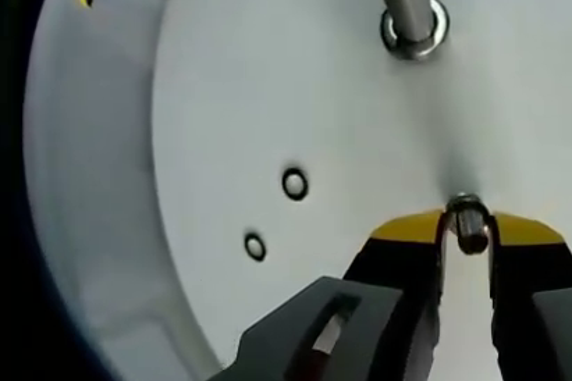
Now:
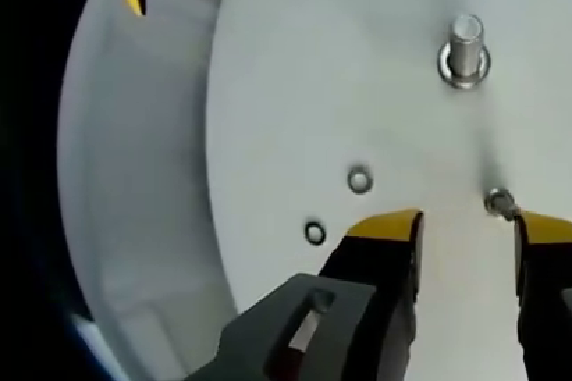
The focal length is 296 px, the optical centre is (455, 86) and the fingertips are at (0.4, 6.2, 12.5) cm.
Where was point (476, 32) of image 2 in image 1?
out of view
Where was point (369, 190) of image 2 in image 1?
[305, 195]
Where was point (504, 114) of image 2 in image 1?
[471, 93]
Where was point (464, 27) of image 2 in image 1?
out of view
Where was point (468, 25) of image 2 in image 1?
out of view
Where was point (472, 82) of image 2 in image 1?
[425, 51]
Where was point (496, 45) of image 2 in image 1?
[463, 13]
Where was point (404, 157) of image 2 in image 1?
[345, 152]
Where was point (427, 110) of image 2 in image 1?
[373, 91]
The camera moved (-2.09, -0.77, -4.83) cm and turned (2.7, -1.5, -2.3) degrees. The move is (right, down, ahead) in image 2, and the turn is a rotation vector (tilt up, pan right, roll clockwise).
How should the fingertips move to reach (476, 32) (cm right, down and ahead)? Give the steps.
In image 1: out of view, so can't triangulate
Depth by eye ≈ 15.0 cm
Right of the camera = (x - centre x) · depth / focal length = (476 - 455) · 15.0 / 296 = 1.1 cm
Down from the camera = (y - centre y) · depth / focal length = (32 - 86) · 15.0 / 296 = -2.7 cm
From the fingertips = (right, down, depth) - fingertips = (1.1, -2.7, 15.0) - (0.4, 6.2, 12.5) = (0.7, -8.9, 2.5) cm
Between the fingers? no
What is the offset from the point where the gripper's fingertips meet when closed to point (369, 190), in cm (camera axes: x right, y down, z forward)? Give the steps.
In image 1: (305, 195)
Lens distortion: too large to triangulate
Depth by eye ≈ 19.0 cm
Right of the camera ≈ -6.0 cm
Down from the camera ≈ 7.2 cm
From the fingertips = (right, down, depth) - fingertips = (-6.0, 7.2, 19.0) - (0.4, 6.2, 12.5) = (-6.4, 1.0, 6.5) cm
Between the fingers? no
